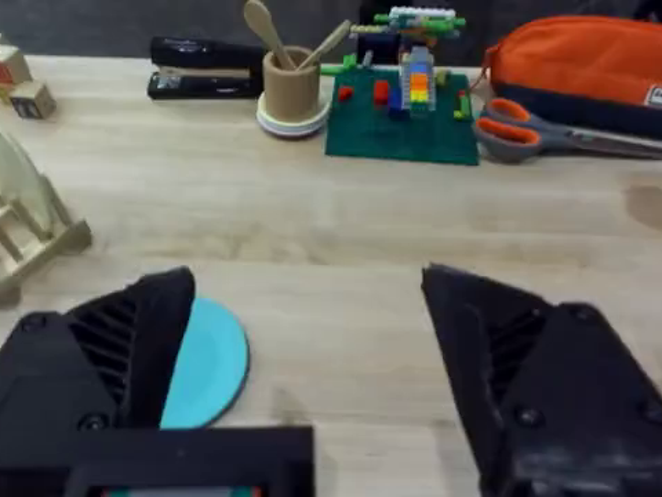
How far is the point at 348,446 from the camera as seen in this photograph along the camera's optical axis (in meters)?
0.35

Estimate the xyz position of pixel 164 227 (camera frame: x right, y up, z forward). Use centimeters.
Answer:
(-15.6, 2.0, 46.4)

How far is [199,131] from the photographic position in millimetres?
548

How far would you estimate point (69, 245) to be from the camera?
0.45 meters

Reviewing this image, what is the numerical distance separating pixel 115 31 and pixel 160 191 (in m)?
1.63

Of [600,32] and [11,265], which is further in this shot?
[600,32]

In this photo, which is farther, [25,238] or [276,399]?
[25,238]

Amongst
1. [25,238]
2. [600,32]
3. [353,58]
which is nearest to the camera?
[25,238]

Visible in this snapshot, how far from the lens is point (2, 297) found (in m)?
0.41

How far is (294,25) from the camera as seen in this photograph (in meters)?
1.99

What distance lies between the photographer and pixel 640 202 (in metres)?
0.50

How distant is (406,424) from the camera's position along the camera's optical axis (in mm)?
365

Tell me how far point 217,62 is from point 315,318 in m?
0.32

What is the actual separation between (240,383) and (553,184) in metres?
0.36

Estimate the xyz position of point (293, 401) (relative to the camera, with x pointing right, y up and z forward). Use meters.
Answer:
(-0.028, -0.112, 0.371)

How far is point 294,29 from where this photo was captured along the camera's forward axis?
6.527 ft

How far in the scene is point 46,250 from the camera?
0.43m

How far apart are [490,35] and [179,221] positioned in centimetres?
216.9

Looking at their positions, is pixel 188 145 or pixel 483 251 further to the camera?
pixel 188 145

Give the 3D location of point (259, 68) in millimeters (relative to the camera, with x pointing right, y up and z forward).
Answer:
(-81, 205, 567)

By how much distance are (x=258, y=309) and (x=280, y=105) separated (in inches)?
8.88

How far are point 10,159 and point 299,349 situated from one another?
0.27 metres

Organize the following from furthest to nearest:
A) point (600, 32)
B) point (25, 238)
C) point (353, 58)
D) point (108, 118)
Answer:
point (353, 58), point (108, 118), point (600, 32), point (25, 238)
